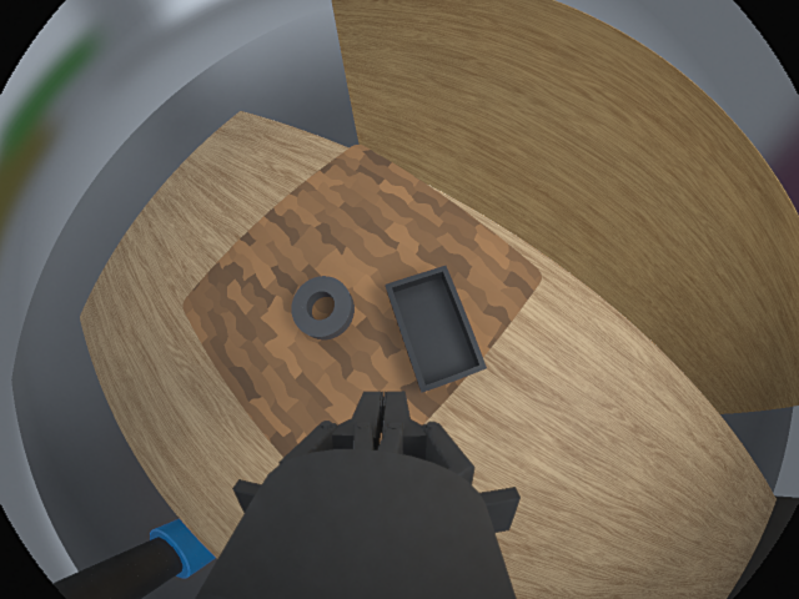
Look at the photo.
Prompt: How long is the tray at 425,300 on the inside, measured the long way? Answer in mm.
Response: 104 mm.

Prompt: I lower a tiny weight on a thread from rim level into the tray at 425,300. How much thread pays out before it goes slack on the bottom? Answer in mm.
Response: 17 mm.

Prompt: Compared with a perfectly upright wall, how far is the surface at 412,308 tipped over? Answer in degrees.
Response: 90 deg.

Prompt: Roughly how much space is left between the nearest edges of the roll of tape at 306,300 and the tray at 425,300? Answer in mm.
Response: 38 mm.

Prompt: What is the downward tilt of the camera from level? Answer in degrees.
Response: 72 deg.

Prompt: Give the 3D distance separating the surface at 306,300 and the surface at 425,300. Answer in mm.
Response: 128 mm.

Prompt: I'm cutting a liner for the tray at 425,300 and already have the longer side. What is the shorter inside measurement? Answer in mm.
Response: 57 mm.

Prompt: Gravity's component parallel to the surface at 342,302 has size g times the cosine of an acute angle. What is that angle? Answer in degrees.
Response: 90 deg.

